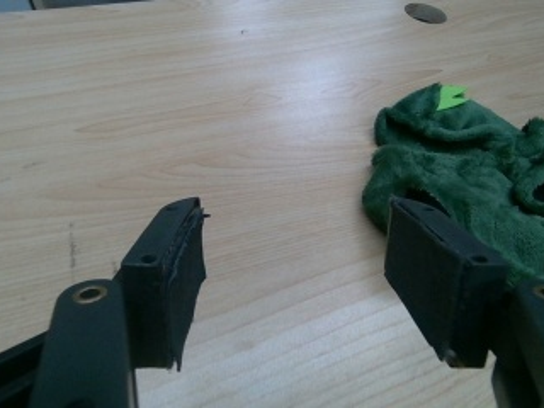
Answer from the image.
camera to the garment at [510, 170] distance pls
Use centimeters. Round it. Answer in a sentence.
I'd say 26cm.

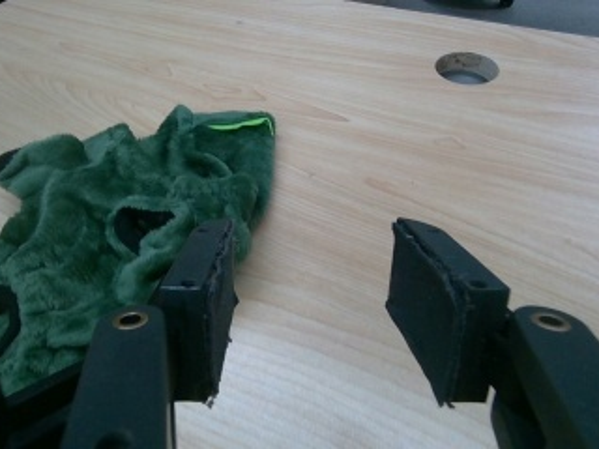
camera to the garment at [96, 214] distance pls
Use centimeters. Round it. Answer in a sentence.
I'd say 23cm.

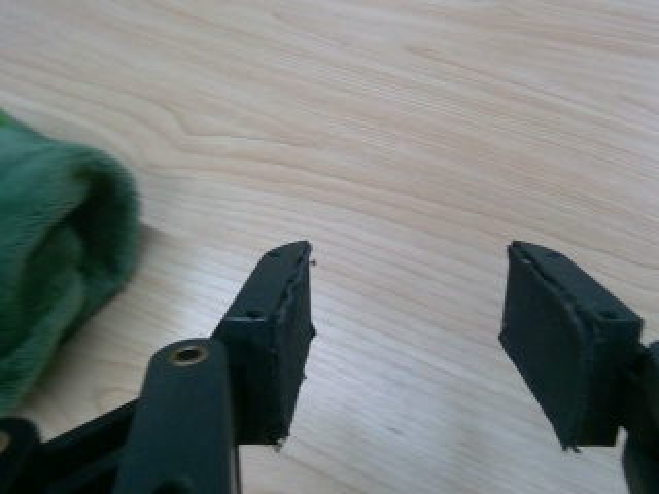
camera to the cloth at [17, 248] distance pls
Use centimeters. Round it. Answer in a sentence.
I'd say 14cm.

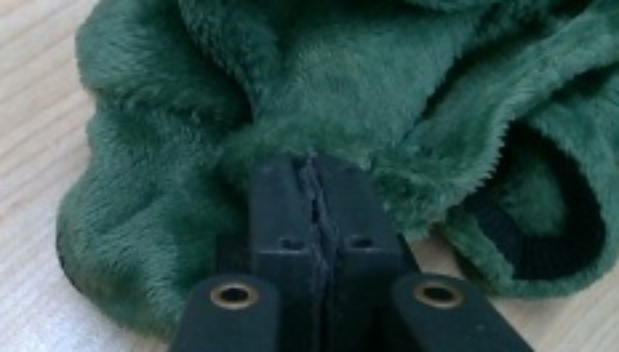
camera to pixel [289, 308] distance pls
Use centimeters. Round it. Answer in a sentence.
I'd say 8cm.

